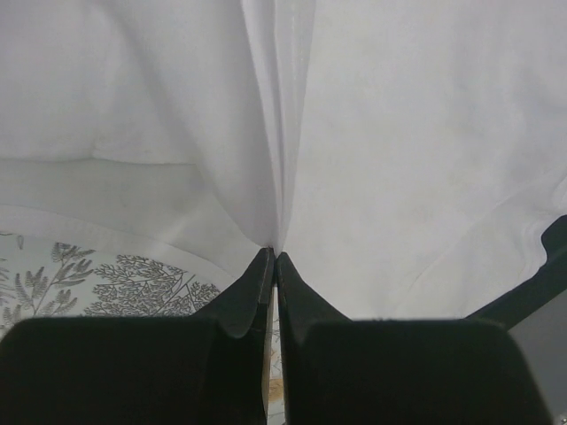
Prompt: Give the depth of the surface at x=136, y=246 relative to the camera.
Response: 21.0 centimetres

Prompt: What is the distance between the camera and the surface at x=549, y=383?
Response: 49.6 centimetres

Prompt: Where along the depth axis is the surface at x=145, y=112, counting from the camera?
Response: 17.2 centimetres

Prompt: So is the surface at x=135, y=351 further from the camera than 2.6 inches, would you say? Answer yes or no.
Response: no

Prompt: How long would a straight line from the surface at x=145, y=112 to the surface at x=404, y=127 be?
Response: 15.0 centimetres

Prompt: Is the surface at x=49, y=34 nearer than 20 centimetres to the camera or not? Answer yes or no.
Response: yes

